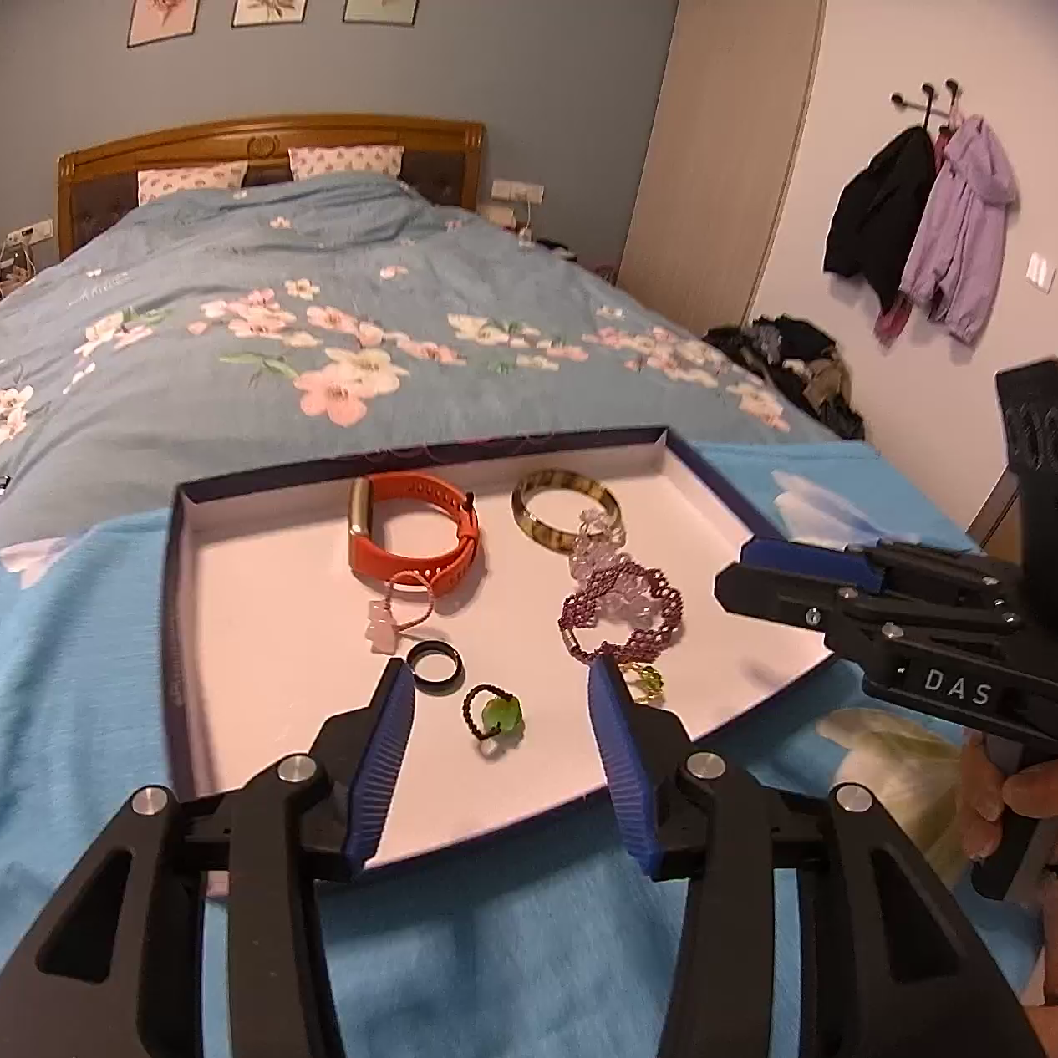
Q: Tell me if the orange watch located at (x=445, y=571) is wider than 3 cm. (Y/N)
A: Y
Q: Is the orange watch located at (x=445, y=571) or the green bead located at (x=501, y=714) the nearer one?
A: the green bead
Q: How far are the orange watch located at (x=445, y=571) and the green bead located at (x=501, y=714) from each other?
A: 6.6 cm
